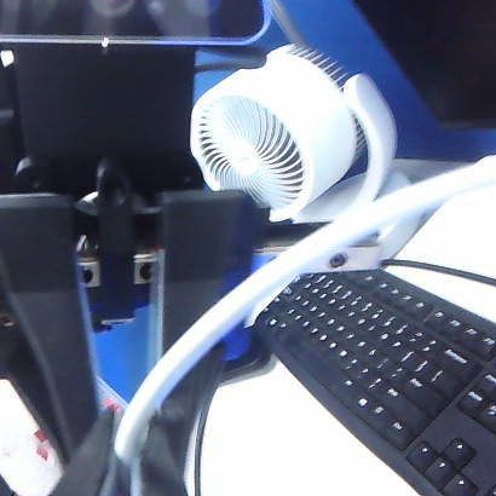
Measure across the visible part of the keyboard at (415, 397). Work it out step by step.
True span ≈ 14.8 cm
Endpoints: (370, 449), (485, 320)
Span in pixels = √((485 − 370)² + (449 − 320)²) = 173 px
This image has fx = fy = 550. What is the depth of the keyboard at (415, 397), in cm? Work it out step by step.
Distance from the camera = focal length × true span / span in pixels = 550 × 14.8 / 173 = 47.1 cm
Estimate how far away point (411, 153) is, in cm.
84.8
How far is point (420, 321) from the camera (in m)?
0.521
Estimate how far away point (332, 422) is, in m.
0.526
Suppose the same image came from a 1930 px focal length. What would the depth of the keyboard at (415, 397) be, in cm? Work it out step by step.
Distance from the camera = focal length × true span / span in pixels = 1930 × 14.8 / 173 = 165.1 cm
